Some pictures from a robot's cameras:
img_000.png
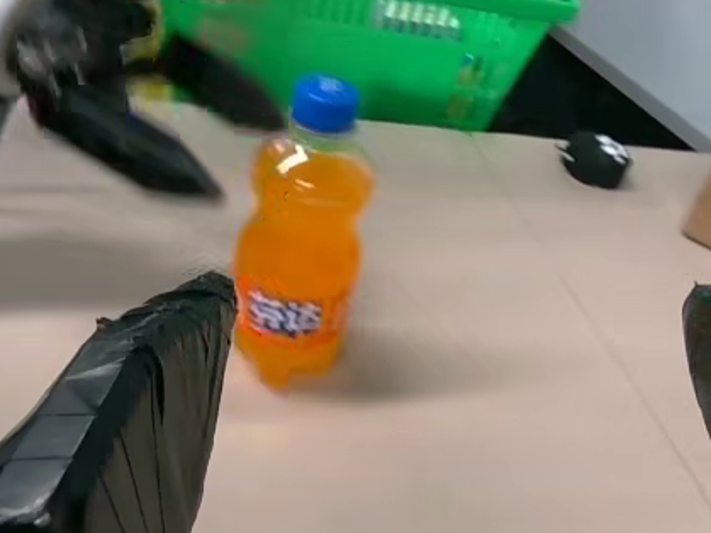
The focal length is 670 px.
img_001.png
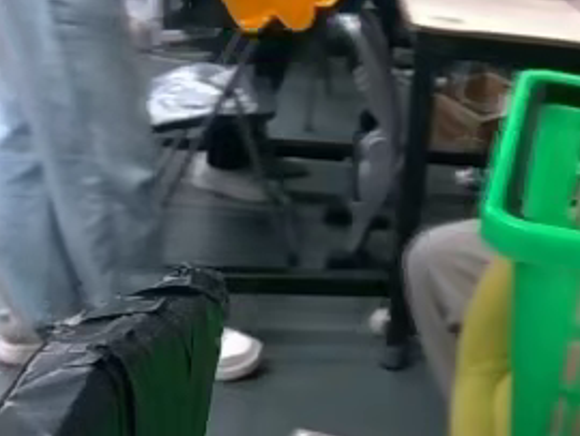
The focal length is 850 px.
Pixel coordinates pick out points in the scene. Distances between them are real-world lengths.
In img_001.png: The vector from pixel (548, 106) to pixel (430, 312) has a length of twenty-seven inches.
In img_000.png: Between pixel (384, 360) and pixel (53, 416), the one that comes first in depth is pixel (53, 416).
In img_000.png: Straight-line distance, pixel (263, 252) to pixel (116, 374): nine inches.
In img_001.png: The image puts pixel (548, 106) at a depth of twenty-seven inches.
